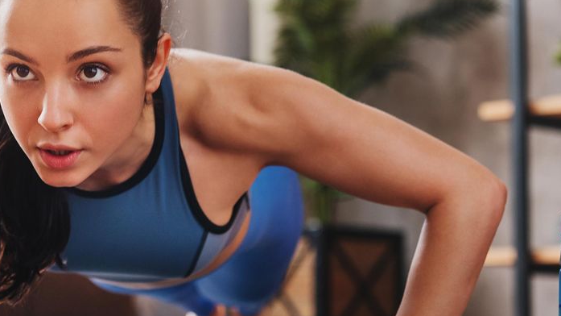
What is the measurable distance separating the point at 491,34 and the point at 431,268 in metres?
2.59

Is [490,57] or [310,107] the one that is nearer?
[310,107]

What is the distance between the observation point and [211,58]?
1.45m

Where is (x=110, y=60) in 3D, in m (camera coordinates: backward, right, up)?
(-1.13, -0.17, 0.10)

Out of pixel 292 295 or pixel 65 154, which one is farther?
pixel 292 295

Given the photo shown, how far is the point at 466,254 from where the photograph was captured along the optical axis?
1.32 m

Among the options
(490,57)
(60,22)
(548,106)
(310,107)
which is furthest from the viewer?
(490,57)

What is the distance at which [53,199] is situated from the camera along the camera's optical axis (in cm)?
135

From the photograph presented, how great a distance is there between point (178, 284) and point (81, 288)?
1021mm

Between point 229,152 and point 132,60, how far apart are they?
0.28 meters

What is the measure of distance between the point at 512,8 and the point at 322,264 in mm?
900

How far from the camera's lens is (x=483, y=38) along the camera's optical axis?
3804 mm

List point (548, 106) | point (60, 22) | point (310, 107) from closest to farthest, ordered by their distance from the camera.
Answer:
point (60, 22) < point (310, 107) < point (548, 106)

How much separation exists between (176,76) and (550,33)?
2490mm

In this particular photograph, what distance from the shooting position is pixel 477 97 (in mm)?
3794

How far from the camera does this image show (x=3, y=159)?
4.27ft

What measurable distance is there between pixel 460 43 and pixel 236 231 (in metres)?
2.33

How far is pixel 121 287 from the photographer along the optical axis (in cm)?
187

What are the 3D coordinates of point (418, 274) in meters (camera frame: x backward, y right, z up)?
(-1.32, 0.16, -0.14)

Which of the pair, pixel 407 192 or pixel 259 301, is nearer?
pixel 407 192

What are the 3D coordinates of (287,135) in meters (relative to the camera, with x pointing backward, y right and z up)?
(-1.35, 0.01, 0.03)

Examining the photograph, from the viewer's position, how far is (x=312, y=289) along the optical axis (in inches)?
128

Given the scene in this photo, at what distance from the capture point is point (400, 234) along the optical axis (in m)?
3.55
